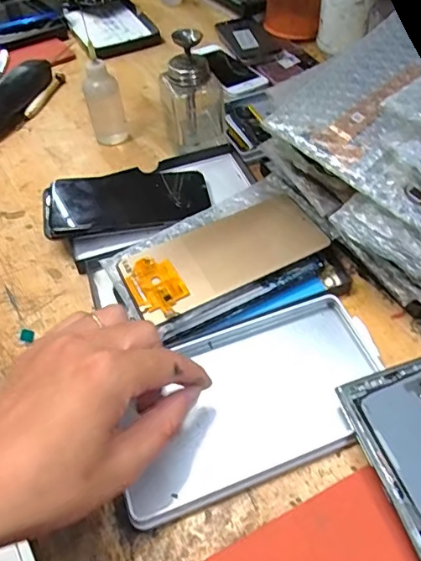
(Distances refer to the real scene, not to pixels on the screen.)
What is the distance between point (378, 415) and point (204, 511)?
0.12 m

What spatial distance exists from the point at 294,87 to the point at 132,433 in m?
0.26

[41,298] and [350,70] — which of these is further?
[41,298]

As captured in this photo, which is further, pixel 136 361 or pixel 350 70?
pixel 350 70

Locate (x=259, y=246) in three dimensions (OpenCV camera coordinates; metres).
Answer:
(0.039, -0.027, 0.383)

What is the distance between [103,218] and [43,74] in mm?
269

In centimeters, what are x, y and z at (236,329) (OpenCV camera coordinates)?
(1.9, 3.6, 36.3)

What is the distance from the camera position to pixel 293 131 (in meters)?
0.33

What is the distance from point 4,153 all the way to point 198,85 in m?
0.23

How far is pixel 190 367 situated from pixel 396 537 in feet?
0.47

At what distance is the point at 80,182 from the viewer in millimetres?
446

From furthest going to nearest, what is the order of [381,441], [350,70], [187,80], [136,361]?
[187,80], [350,70], [381,441], [136,361]

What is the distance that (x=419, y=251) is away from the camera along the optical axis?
1.014 ft

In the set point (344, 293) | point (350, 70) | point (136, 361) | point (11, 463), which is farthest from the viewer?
point (344, 293)

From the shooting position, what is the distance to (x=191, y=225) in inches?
16.24

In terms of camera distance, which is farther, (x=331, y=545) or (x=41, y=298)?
(x=41, y=298)

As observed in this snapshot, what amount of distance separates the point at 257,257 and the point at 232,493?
0.536ft

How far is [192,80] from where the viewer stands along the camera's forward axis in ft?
1.42

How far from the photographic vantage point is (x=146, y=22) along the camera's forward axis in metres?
0.65

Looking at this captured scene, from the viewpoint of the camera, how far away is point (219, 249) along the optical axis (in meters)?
0.38

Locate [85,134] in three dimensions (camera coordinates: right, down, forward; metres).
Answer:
(-0.139, -0.162, 0.538)

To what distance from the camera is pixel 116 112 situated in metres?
0.50

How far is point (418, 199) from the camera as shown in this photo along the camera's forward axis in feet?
0.96
